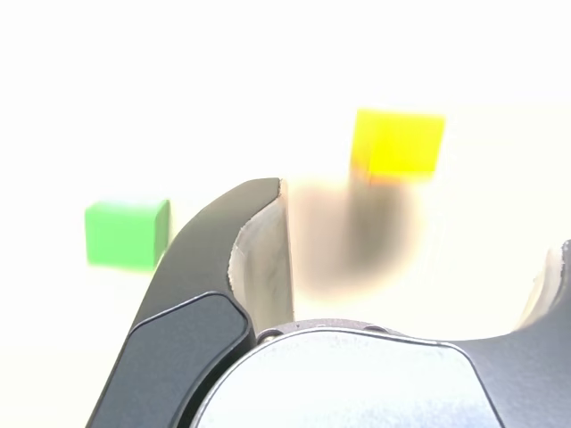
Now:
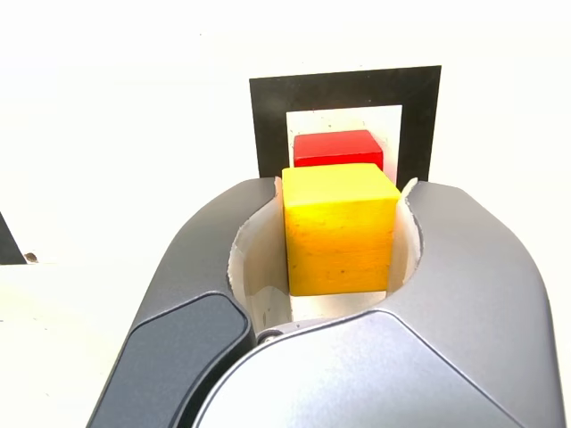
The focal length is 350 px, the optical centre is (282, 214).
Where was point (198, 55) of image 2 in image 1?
hidden
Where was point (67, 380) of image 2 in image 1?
out of view
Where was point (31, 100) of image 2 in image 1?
[34, 399]
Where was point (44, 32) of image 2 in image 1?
[58, 371]
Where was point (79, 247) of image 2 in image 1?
out of view
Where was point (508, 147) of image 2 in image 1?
out of view
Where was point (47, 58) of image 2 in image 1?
[55, 382]
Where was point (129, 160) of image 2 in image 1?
out of view
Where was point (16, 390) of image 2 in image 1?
out of view
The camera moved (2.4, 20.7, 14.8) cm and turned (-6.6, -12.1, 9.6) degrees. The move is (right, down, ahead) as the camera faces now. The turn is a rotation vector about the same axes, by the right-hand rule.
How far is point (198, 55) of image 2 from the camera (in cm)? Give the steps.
Same point in image 1: hidden, so can't triangulate
Depth ≈ 17.6 cm
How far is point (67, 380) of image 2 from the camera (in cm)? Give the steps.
Same point in image 1: out of view, so can't triangulate
Depth ≈ 29.6 cm
